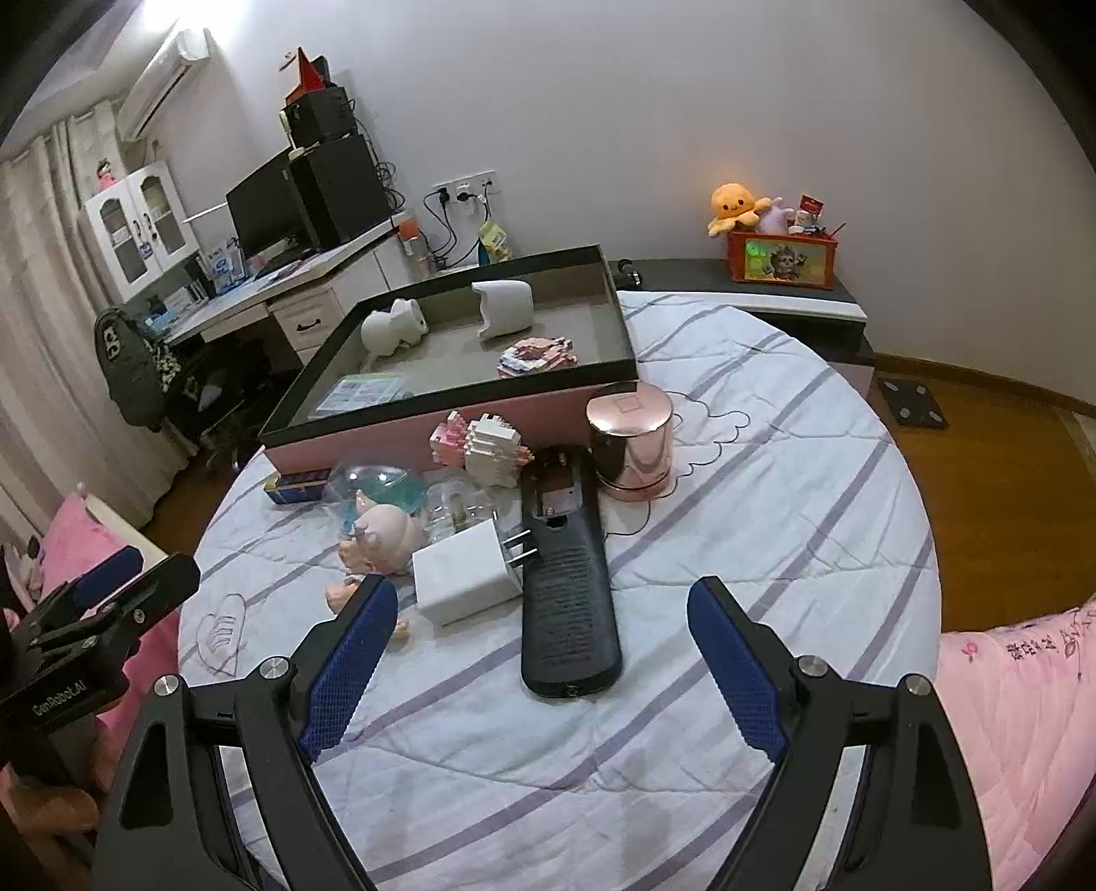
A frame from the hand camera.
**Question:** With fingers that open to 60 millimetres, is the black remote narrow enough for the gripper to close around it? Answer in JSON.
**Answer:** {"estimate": true}

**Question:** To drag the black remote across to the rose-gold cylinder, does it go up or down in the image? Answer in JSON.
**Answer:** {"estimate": "up"}

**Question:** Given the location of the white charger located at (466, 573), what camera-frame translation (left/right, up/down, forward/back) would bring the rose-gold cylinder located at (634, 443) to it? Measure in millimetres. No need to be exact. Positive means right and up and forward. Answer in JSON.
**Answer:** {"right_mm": -81, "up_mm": -62, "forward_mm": -8}

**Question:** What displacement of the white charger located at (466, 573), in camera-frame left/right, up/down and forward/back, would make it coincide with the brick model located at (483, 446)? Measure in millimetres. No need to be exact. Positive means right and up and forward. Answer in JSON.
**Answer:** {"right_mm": 4, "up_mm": 62, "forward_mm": 37}

